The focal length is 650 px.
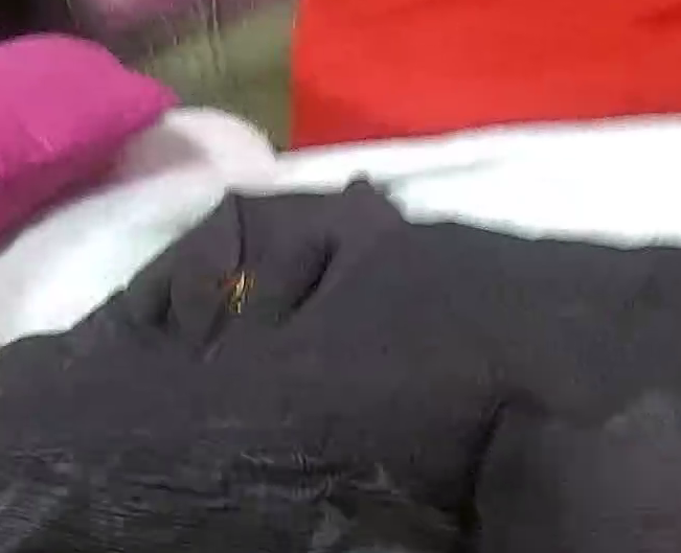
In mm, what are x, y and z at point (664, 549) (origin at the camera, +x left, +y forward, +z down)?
(-83, 138, 67)

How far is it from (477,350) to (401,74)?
0.347 meters

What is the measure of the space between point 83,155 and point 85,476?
231 millimetres

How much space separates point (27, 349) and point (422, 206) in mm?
257

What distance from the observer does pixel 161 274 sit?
14.87 inches

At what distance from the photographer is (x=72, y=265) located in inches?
16.38

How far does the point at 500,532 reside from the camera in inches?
6.55

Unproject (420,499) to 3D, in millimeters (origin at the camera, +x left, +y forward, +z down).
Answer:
(-24, 188, 68)

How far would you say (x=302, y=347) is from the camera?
0.273m

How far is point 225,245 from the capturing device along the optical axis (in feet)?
1.247

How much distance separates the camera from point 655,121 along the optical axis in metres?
0.416

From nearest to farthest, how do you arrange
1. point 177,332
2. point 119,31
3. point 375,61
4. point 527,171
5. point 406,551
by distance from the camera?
1. point 406,551
2. point 177,332
3. point 527,171
4. point 375,61
5. point 119,31

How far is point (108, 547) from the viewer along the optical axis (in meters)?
0.213

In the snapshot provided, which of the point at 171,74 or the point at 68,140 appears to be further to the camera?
the point at 171,74

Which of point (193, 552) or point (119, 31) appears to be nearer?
point (193, 552)

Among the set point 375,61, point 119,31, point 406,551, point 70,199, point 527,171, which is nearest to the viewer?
point 406,551

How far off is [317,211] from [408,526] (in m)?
0.226

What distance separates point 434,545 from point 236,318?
169 millimetres

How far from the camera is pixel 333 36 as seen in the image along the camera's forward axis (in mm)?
559

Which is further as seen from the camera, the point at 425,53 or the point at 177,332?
the point at 425,53

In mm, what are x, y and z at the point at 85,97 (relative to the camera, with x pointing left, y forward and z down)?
(167, 391, -124)

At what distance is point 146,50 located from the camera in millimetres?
832

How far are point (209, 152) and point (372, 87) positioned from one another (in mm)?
144
